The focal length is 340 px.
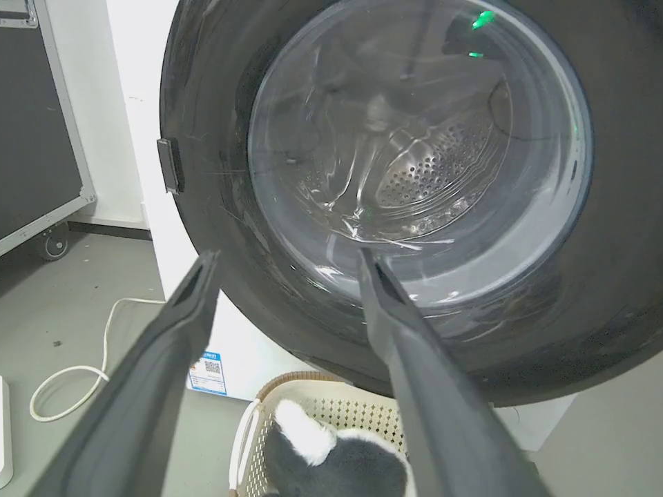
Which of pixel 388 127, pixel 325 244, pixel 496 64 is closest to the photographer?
pixel 496 64

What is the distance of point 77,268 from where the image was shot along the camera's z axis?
38.92 inches

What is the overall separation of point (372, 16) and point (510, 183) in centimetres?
22.2

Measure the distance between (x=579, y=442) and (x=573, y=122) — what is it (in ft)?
1.88

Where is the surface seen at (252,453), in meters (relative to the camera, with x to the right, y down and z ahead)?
(-0.105, 0.273, 0.440)

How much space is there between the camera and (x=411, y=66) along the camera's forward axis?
33.8 centimetres

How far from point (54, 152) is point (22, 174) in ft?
0.40

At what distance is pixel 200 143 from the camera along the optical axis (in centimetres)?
35.0

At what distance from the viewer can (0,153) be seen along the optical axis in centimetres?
74.6

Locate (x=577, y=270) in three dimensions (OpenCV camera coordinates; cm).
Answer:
(23.7, 2.1, 34.3)

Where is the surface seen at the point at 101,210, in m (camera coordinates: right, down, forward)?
(-0.816, -0.132, 1.108)

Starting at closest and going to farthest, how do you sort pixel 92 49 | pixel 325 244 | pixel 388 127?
pixel 388 127 < pixel 325 244 < pixel 92 49

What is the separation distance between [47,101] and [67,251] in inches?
19.47

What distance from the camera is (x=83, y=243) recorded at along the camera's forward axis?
1.13m

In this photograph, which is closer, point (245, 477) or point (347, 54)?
point (347, 54)

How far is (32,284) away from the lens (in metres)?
0.91

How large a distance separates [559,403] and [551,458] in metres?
0.16

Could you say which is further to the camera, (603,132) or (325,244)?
(325,244)

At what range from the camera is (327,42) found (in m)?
0.32

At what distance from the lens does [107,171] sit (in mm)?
1027

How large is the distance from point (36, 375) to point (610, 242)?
97.8 cm

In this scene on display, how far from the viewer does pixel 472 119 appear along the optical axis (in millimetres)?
362
